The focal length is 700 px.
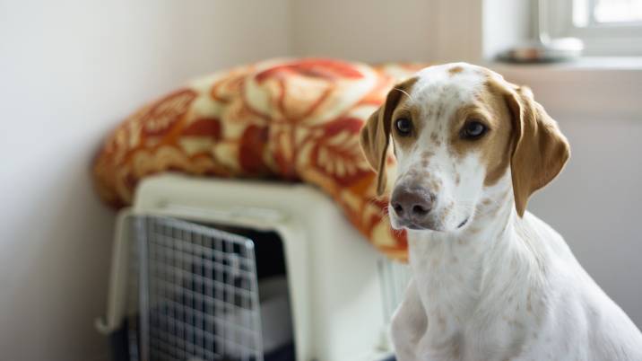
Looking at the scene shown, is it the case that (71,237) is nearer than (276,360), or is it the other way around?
(276,360)

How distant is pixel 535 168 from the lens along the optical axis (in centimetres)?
86

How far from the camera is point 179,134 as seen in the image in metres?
1.66

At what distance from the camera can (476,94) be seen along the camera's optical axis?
851mm

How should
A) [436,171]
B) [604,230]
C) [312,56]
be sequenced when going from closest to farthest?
[436,171] → [604,230] → [312,56]

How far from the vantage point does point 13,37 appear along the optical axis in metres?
1.68

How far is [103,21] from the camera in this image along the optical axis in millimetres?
1837

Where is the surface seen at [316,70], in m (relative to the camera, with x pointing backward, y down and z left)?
(-1.57, -0.25, 0.01)

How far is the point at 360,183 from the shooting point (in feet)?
4.37

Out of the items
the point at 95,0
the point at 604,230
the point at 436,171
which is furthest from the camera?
the point at 95,0

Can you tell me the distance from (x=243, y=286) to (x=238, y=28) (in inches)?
33.5

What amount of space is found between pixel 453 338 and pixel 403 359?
0.35 feet

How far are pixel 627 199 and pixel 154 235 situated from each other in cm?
116

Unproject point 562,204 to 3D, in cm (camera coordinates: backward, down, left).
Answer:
(-158, 5, -55)

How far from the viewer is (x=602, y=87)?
147cm

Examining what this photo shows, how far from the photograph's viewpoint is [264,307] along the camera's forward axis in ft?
5.32

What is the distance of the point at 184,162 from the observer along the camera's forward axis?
5.51 feet

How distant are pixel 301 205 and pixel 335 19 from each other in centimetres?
94

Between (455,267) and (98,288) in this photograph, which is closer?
(455,267)

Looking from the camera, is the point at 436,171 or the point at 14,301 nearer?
the point at 436,171

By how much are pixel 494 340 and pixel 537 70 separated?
882 millimetres

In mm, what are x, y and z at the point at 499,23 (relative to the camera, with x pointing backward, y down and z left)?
(-1793, -401, -459)

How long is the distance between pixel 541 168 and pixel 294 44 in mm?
1546
